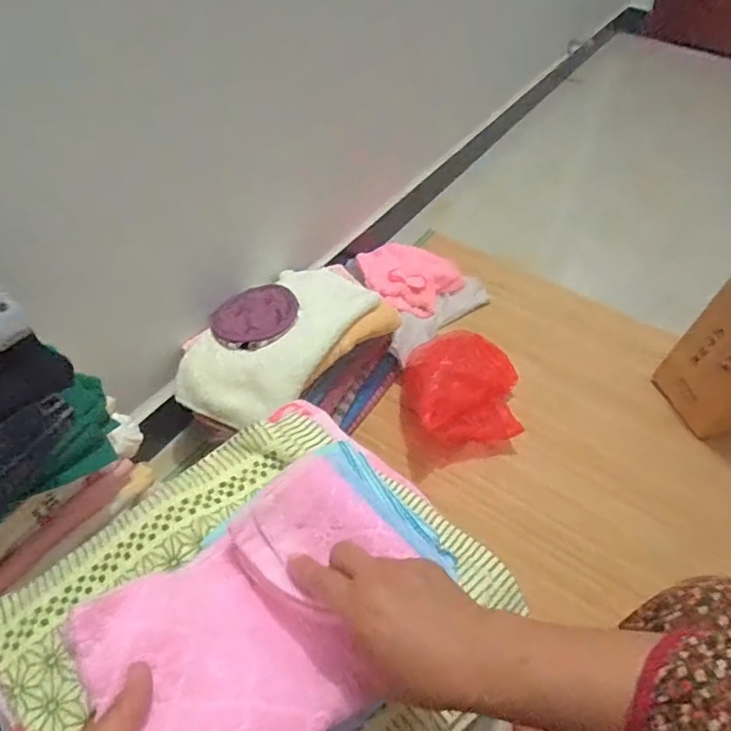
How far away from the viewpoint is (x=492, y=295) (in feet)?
4.053

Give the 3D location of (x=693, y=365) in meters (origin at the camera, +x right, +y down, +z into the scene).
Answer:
(0.578, 0.001, 0.984)

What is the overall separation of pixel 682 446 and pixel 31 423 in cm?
98.2

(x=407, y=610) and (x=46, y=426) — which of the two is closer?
(x=407, y=610)

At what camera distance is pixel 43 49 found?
74.6cm

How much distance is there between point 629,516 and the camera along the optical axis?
0.902 metres

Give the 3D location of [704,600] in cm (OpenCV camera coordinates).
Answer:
(22.5, 15.6, 37.0)

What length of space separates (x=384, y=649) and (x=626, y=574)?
0.617 meters

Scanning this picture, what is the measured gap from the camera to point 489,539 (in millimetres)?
839

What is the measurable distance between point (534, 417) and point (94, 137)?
833mm

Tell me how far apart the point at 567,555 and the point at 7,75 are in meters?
1.021

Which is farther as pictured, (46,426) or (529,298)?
(529,298)

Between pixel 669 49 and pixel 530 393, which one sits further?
pixel 669 49

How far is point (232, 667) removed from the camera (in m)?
0.351

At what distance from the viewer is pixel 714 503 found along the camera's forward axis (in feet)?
2.965

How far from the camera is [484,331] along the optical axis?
3.667ft

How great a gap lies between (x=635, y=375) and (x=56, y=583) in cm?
95.3

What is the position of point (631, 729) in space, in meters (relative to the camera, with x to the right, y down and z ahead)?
(0.137, 0.188, 0.288)

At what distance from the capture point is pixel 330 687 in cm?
37.5

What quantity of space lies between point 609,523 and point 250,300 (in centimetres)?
67.3

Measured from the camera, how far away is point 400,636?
338 mm

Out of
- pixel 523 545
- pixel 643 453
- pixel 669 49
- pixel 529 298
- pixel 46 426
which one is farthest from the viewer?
pixel 669 49

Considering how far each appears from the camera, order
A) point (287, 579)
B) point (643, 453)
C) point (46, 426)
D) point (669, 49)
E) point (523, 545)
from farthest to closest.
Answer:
point (669, 49) > point (643, 453) > point (523, 545) > point (46, 426) > point (287, 579)
